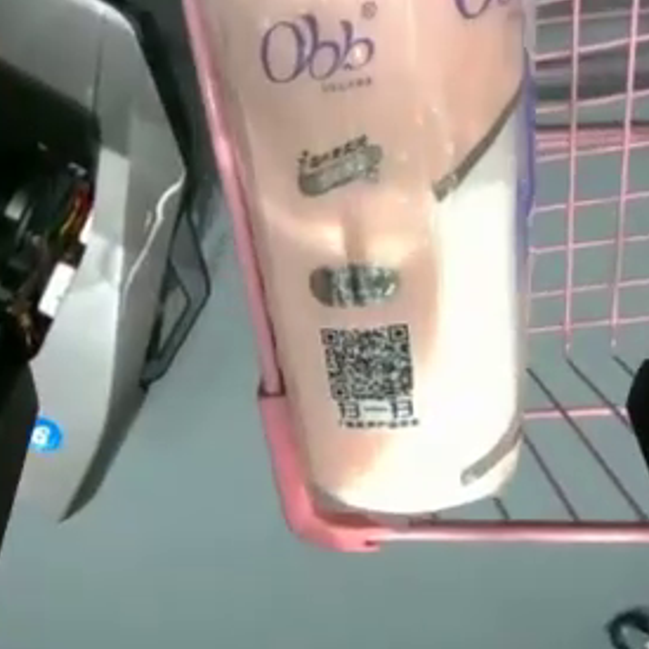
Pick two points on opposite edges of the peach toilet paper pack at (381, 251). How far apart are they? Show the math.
True span ≈ 8.1 cm
Endpoints: (251, 254), (525, 249)
Span in the image = √((525 − 251)² + (254 − 249)²) = 274 px
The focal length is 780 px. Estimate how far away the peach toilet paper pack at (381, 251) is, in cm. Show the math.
Depth = focal length × true span / span in the image = 780 × 8.1 / 274 = 23.1 cm
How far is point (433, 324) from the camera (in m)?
0.230
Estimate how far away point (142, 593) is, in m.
1.286
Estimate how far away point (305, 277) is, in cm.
22.8
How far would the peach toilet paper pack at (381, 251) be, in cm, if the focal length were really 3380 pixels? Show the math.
Depth = focal length × true span / span in the image = 3380 × 8.1 / 274 = 99.9 cm
